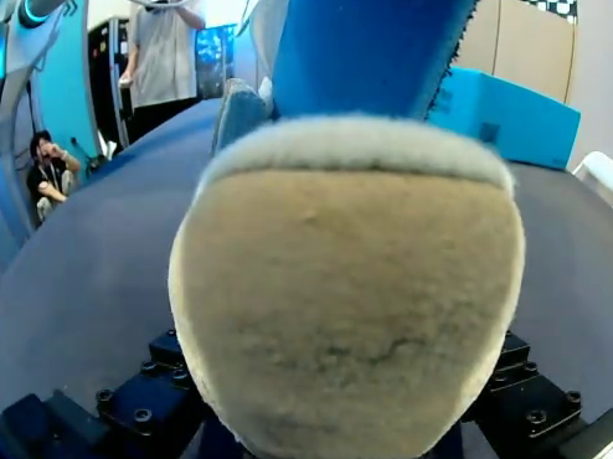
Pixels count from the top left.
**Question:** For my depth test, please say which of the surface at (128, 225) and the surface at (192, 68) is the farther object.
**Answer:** surface at (192, 68)

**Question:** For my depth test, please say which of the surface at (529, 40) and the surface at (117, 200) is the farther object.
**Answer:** surface at (529, 40)

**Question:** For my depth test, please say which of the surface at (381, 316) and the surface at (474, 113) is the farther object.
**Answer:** surface at (474, 113)

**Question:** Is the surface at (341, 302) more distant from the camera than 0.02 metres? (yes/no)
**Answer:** yes

